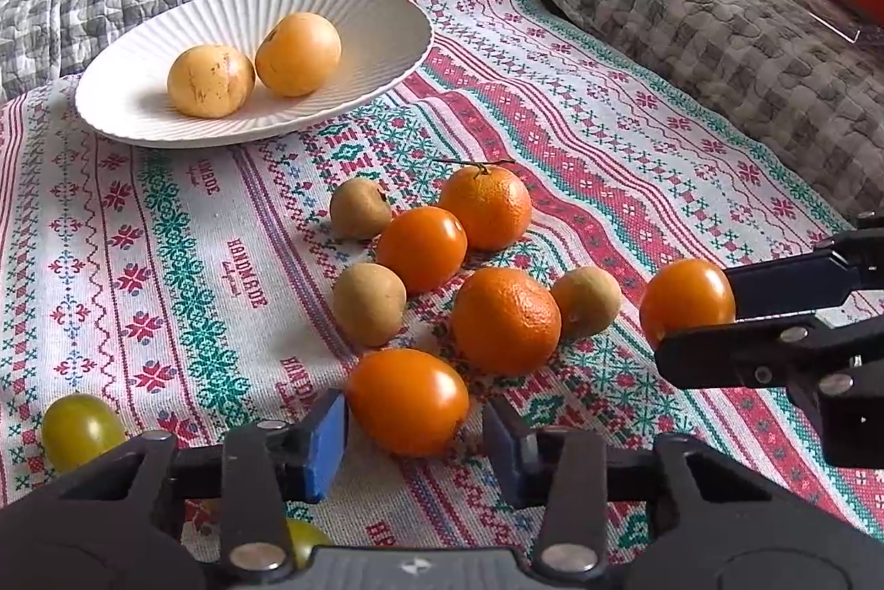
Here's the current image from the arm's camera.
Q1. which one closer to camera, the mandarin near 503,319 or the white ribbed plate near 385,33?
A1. The closer one is the mandarin.

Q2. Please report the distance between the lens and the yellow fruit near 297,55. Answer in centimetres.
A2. Close to 26.5 cm.

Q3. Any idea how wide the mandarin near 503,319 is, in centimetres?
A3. My estimate is 3.7 cm.

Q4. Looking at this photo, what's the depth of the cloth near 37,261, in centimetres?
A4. 20.0 cm, roughly.

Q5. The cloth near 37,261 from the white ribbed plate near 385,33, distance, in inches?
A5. It's about 9.1 in.

